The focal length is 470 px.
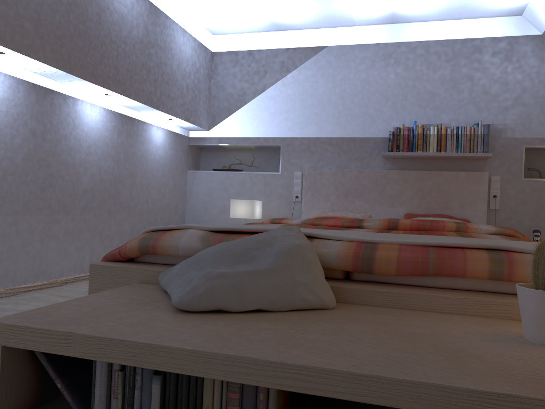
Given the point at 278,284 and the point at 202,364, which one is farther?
the point at 278,284

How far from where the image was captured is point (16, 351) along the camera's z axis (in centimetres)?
115

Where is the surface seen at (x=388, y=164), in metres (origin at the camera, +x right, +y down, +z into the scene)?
(1.09, -0.38, 4.44)

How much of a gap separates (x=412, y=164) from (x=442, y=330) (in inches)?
132

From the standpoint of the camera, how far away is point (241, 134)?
15.9ft

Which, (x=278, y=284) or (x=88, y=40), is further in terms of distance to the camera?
(x=88, y=40)

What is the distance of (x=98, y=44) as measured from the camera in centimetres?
319

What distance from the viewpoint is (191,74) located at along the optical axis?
4523mm

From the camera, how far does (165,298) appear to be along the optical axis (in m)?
1.47

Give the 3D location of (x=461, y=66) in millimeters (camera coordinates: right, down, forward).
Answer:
(1709, -1251, 4274)

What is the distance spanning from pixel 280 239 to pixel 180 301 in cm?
42

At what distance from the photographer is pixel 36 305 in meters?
2.60

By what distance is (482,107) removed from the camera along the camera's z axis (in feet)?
13.8

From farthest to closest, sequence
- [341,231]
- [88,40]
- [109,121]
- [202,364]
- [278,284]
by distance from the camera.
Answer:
1. [109,121]
2. [88,40]
3. [341,231]
4. [278,284]
5. [202,364]

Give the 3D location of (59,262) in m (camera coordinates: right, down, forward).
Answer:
(-1.46, 0.40, 3.24)

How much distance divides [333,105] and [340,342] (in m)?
3.78

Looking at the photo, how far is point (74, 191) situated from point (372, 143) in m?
2.66

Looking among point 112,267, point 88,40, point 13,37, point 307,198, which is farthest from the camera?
point 307,198

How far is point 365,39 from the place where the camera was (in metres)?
4.52

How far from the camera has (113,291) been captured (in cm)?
155

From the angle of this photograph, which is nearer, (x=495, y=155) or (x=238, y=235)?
(x=238, y=235)

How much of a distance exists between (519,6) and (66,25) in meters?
3.54

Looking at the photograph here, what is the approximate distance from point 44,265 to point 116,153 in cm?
110
